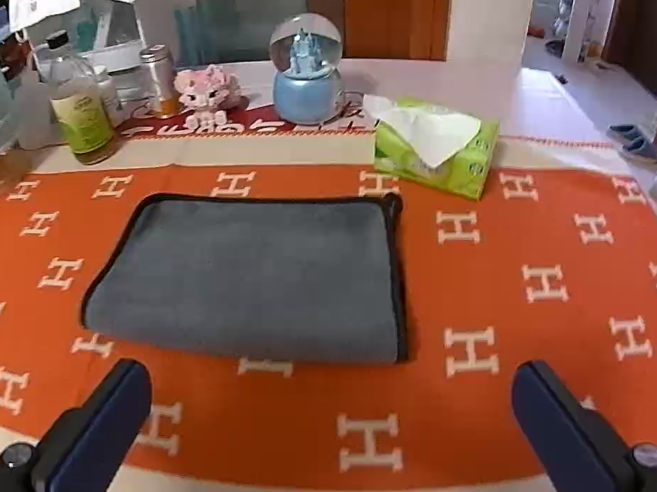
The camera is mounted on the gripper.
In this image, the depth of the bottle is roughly 49.5 centimetres.
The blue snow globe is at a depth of 56.2 centimetres.
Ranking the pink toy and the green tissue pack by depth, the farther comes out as the pink toy.
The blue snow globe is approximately 9.1 centimetres in width.
